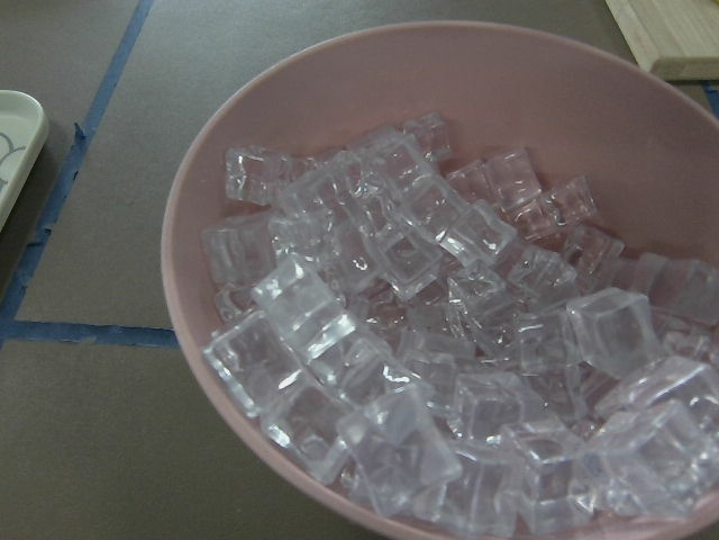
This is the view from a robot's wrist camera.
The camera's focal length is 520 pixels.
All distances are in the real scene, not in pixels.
The distance of pixel <625, 24> from pixel <330, 305> is about 34.4 centimeters.
Pixel <600, 217> has a depth from the camera of 23.5 centimeters.
Pixel <142, 368> appears at a camera distance of 24.0 centimeters.
Checking pixel <114, 273> against pixel <464, 403>, the farther from the camera turns out to be pixel <114, 273>.
The range from the camera to pixel <625, 24> is 37.3 centimeters.
From the viewpoint of this photo, pixel <303, 417> is 14.5 centimeters away.
The direct distance between pixel <303, 417> and pixel <600, 217> works out to 16.6 centimeters.
The camera sees pixel <330, 305> at a depth of 16.7 centimeters.
